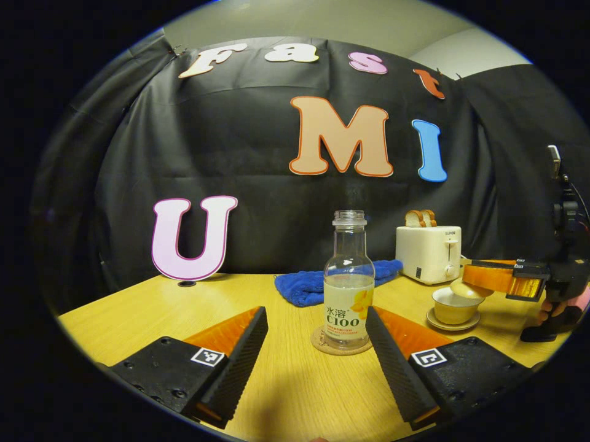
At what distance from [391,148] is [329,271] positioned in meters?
0.612

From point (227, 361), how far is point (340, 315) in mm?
154

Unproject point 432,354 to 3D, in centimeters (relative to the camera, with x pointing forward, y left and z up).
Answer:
(5.4, -6.2, -7.3)

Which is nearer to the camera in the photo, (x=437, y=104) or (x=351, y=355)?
(x=351, y=355)

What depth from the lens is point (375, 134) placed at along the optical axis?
59.3cm

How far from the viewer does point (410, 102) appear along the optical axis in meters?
0.605

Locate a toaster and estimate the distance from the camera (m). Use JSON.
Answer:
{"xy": [428, 253], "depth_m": 0.376}

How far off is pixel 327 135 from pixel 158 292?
71.1cm

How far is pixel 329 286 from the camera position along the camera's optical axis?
0.657 feet

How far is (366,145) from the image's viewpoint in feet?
1.941

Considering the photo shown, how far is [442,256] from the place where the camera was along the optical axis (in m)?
0.361

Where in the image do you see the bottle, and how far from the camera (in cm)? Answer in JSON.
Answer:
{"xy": [348, 288], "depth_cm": 18.6}

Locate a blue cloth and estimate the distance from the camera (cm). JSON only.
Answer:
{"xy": [310, 287], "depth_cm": 37.5}

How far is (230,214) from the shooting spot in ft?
1.897

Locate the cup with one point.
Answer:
(453, 305)

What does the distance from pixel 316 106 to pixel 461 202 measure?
2.440 ft

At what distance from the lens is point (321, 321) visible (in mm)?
285

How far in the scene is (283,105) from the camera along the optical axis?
0.571 m

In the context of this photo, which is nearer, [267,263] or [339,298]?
[339,298]

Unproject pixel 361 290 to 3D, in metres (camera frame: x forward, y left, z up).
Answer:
(0.184, -0.067, -0.082)

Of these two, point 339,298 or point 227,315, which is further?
point 227,315

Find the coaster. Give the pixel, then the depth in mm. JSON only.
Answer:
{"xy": [341, 345], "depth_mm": 192}
